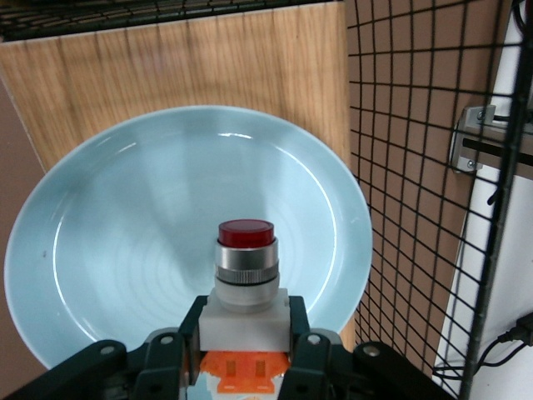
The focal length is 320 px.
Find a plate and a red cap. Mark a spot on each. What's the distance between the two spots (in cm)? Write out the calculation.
Plate: at (110, 256), depth ≈ 16.6 cm
Red cap: at (237, 233), depth ≈ 12.8 cm
Difference in the image plane ≈ 7.1 cm
Depth difference = 16.6 - 12.8 = 3.8 cm
Straight-line distance = √(difference in the image plane² + depth difference²) = √(7.1² + 3.8²) = 8.1 cm
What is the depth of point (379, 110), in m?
0.35
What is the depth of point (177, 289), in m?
0.18
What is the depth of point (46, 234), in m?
0.15
